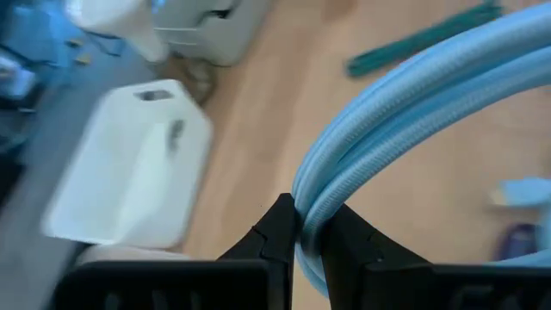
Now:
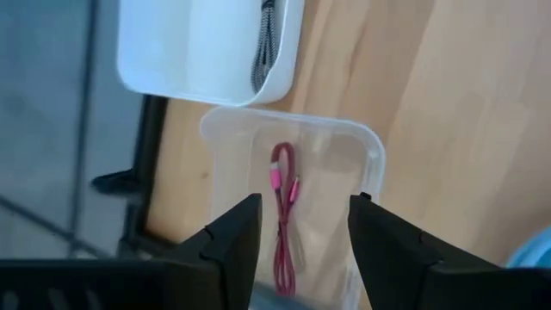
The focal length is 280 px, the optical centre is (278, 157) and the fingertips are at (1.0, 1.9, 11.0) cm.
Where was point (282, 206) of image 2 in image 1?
out of view
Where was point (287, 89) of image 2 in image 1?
[178, 239]
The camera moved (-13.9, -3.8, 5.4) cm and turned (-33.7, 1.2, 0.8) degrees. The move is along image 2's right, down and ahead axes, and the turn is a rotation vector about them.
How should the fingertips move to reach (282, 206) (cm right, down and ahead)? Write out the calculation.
Match in image 1: out of view, so can't triangulate
Depth ≈ 28.4 cm
Right of the camera = (x - centre x) · depth / focal length = (282 - 278) · 28.4 / 280 = 0.4 cm
Down from the camera = (y - centre y) · depth / focal length = (206 - 157) · 28.4 / 280 = 5.0 cm
From the fingertips = (right, down, depth) - fingertips = (0.4, 5.0, 28.4) - (1.0, 1.9, 11.0) = (-0.6, 3.1, 17.4) cm
Would the fingertips close on that exact spot? no
